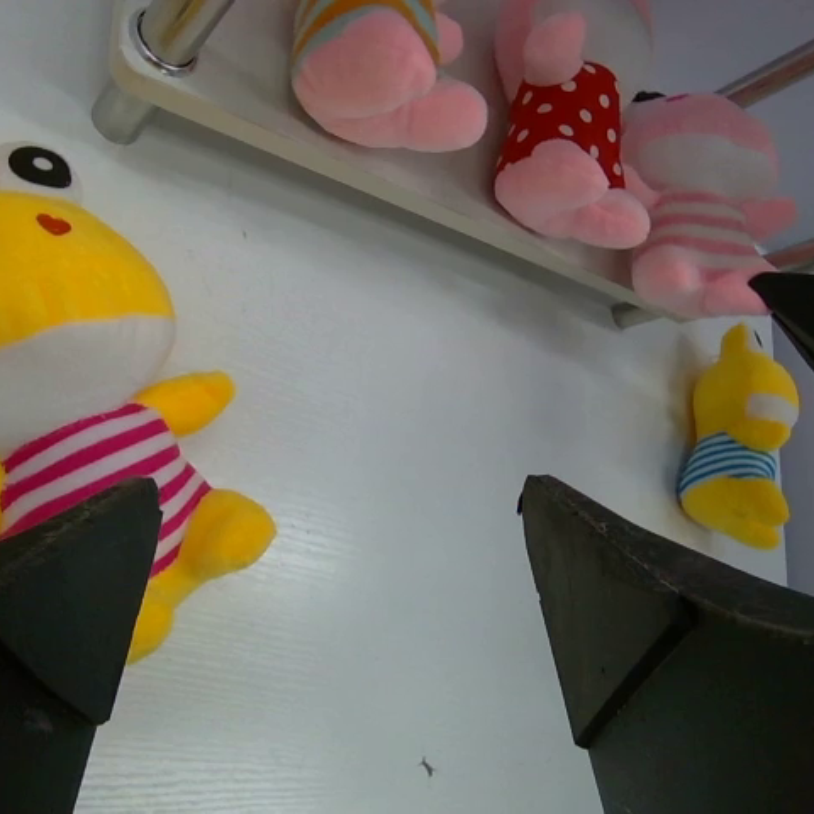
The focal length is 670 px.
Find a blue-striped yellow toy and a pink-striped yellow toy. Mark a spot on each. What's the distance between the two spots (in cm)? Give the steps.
Blue-striped yellow toy: pixel (738, 433), depth ≈ 59.2 cm
Pink-striped yellow toy: pixel (5, 323), depth ≈ 20.8 cm
Offset across the image ≈ 45.1 cm
Depth offset = 59.2 - 20.8 = 38.4 cm
Distance = √(offset across the image² + depth offset²) = √(45.1² + 38.4²) = 59.2 cm
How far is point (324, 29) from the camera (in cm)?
27.3
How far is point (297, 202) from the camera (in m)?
0.395
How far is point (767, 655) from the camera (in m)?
0.061
